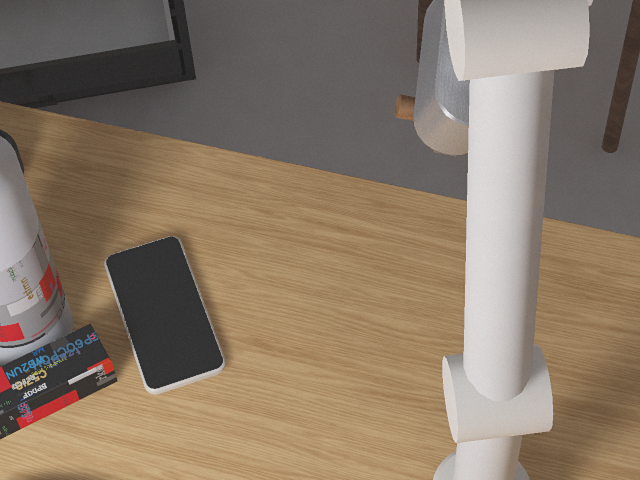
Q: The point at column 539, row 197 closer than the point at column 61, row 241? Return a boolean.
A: true
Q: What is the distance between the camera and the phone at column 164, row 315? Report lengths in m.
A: 1.26 m
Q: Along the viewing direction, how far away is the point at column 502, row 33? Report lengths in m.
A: 0.73 m
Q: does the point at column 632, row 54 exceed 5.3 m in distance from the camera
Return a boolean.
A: false
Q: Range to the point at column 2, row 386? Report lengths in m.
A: 1.19 m
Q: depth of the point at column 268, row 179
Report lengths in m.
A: 1.35 m
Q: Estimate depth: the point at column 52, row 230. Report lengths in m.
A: 1.32 m
